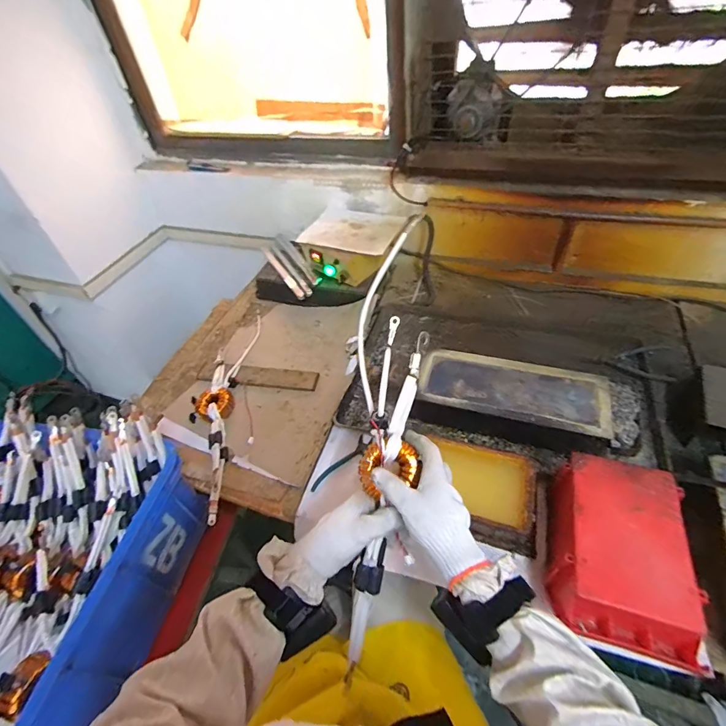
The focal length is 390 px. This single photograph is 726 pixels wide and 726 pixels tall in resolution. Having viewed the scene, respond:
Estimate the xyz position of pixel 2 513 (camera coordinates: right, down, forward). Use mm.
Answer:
(-639, 267, 696)

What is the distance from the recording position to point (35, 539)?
0.689 metres

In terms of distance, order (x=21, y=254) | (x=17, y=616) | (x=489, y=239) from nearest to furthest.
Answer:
1. (x=17, y=616)
2. (x=489, y=239)
3. (x=21, y=254)

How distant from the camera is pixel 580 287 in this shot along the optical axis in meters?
1.087

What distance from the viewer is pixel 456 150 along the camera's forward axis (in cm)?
97.2

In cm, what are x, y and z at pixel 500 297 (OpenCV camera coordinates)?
(37.6, -17.9, 107.3)

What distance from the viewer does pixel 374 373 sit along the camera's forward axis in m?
0.856

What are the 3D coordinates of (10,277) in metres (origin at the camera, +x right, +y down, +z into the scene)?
(-1.210, -0.294, 1.348)

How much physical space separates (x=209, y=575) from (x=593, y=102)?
1.249m

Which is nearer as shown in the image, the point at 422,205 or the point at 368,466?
the point at 368,466

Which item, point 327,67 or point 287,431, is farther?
point 327,67

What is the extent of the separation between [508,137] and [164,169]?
1139 mm

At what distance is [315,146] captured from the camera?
1186 mm

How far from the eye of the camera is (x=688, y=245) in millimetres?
950

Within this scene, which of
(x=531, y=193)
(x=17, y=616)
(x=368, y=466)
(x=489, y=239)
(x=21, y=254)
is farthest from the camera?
(x=21, y=254)

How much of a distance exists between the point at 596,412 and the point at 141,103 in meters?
1.608

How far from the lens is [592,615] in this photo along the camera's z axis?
0.492 metres

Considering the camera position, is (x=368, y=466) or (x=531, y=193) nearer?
(x=368, y=466)

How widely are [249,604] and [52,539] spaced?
510 millimetres

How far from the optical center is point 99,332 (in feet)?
4.756

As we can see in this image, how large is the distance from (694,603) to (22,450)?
1001mm

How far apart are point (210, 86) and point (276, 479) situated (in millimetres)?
1173

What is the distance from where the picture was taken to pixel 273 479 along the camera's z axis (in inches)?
30.48
